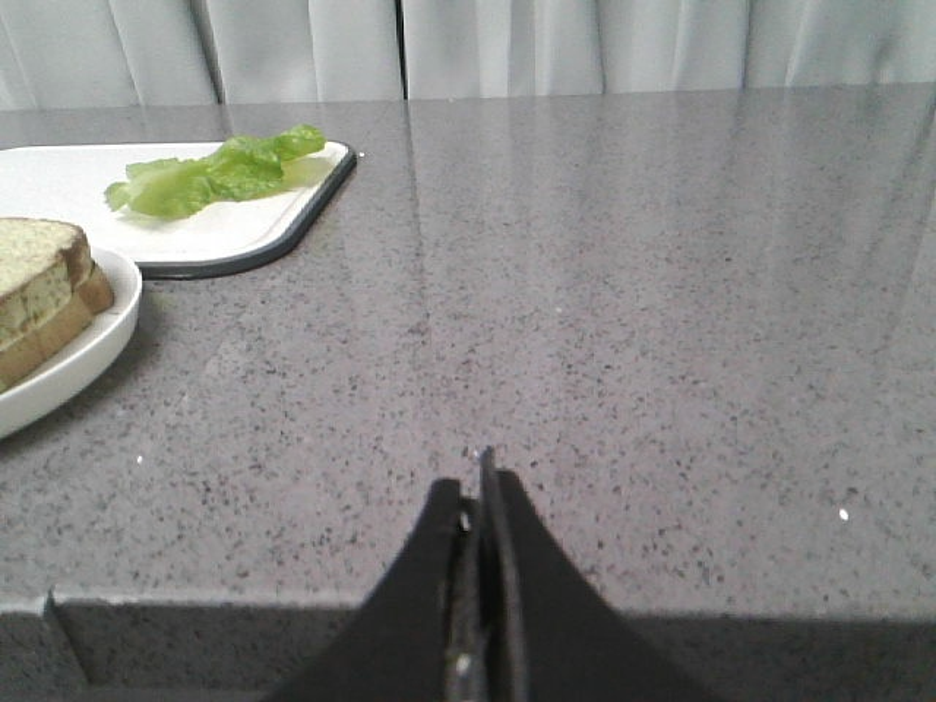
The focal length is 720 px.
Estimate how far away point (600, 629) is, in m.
0.072
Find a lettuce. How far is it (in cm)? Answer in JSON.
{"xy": [167, 189], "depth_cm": 43.2}
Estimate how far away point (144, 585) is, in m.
0.199
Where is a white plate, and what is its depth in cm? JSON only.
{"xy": [69, 372], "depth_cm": 26.2}
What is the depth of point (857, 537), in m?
0.204
